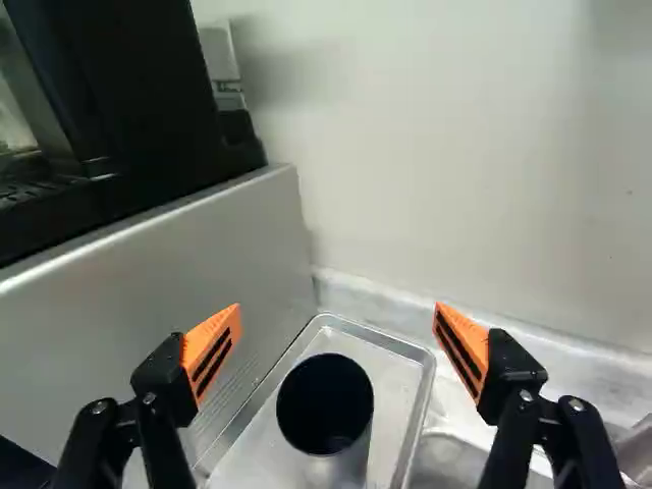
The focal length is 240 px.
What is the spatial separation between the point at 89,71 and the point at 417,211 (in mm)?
366

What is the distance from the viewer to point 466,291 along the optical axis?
39.4 cm

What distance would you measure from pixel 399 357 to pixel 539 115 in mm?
388

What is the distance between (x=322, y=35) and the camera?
30.6 centimetres

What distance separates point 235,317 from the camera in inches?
6.93

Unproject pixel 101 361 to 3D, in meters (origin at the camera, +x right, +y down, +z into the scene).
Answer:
(-0.186, 0.084, 0.190)

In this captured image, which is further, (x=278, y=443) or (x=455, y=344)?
(x=278, y=443)

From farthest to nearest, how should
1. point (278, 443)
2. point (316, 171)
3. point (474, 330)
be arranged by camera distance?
point (316, 171) → point (278, 443) → point (474, 330)

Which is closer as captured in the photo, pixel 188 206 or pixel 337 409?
pixel 188 206

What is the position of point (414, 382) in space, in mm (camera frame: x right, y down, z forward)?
(126, 204, 391)

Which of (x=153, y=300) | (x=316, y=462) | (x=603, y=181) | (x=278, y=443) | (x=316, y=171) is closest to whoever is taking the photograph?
(x=316, y=462)

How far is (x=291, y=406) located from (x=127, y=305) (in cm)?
17.5

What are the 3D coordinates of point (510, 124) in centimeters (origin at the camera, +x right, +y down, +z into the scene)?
(19.3, -14.4, 26.5)

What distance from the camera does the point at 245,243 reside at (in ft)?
0.969

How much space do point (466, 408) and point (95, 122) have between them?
53.3cm

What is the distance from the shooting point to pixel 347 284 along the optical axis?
0.481m

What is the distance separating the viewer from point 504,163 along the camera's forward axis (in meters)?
0.285

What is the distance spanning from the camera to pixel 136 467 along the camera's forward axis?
0.754 feet

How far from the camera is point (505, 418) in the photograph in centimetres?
9.6

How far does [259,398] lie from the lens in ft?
1.237

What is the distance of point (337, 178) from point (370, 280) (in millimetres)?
201

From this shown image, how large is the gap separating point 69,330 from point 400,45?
0.409 meters
